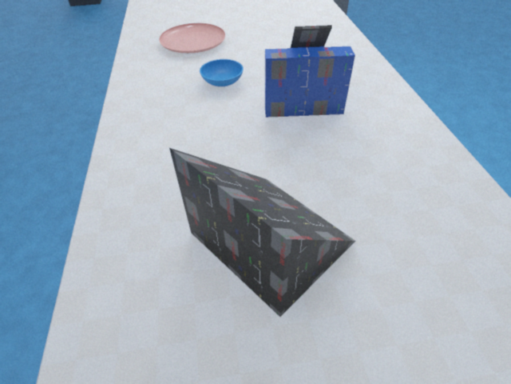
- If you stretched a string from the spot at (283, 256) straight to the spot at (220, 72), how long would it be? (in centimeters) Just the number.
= 49.9
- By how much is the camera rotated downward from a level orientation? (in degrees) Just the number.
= 47
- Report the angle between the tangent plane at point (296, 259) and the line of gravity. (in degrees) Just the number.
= 0
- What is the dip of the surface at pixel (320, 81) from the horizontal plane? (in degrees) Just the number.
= 90
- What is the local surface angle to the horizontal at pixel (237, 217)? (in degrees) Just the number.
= 90
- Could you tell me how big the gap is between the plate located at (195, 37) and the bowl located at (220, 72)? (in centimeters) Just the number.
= 7.6
